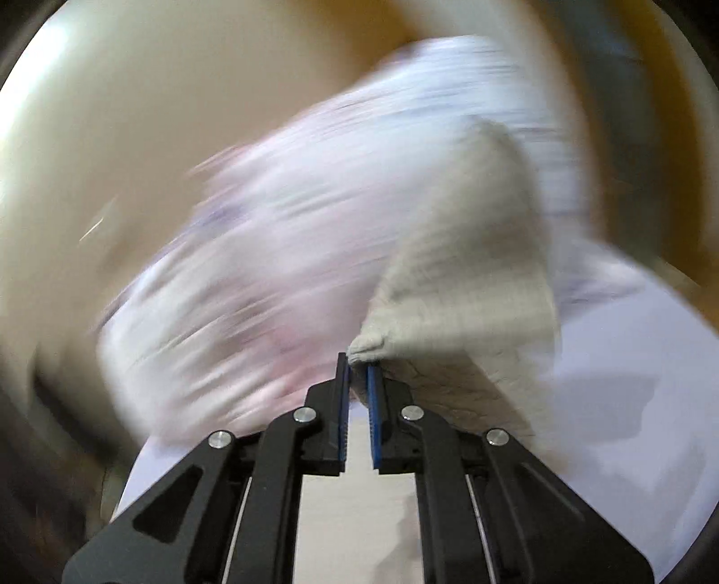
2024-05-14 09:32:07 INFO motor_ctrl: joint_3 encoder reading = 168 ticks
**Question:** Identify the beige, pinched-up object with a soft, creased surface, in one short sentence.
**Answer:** It is a piece of fabric.

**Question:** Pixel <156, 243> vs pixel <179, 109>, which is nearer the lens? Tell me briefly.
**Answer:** That's pixel <179, 109>.

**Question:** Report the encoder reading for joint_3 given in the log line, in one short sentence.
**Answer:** The joint_3 encoder reading is 168 ticks.

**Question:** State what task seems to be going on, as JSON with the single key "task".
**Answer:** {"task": "picking up or moving a piece of beige cloth with a gripper"}

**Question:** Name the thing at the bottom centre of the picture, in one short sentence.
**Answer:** It is a black two-jawed gripper.

